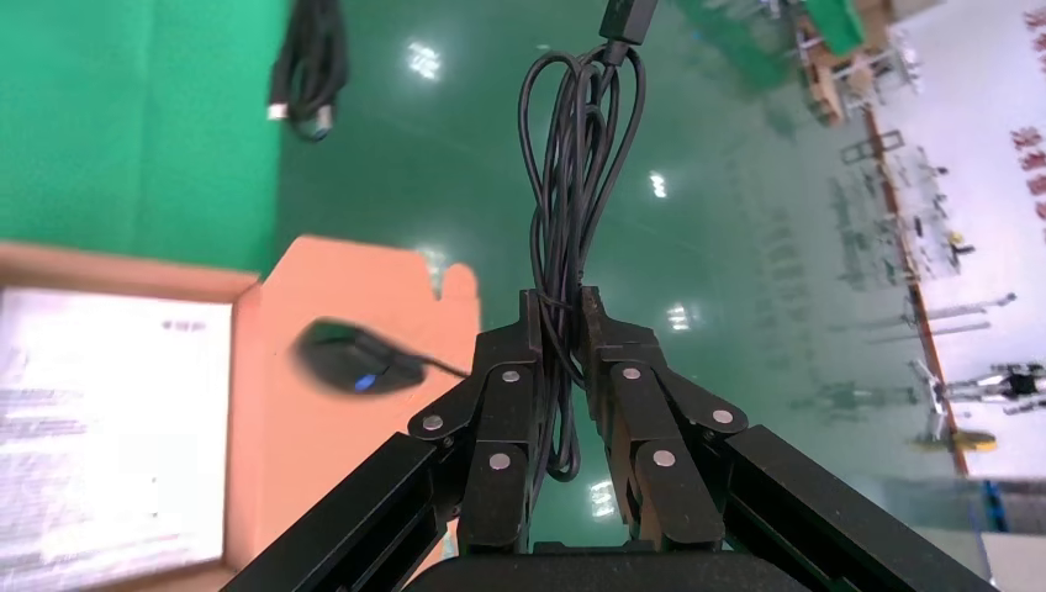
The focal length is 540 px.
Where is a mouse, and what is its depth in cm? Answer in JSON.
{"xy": [350, 358], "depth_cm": 48.7}
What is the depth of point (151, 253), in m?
0.449
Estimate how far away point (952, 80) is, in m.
3.057
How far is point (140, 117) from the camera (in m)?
0.465
